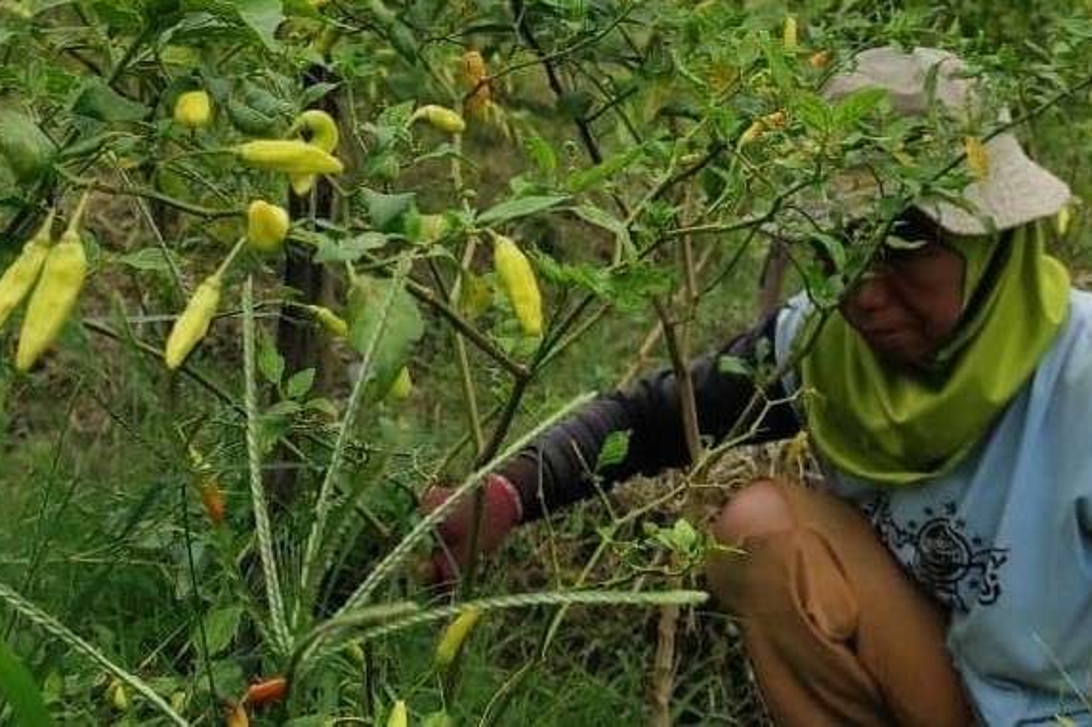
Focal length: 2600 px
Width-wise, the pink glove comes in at 0.10 m.
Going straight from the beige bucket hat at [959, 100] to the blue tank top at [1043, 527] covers 0.51 m.
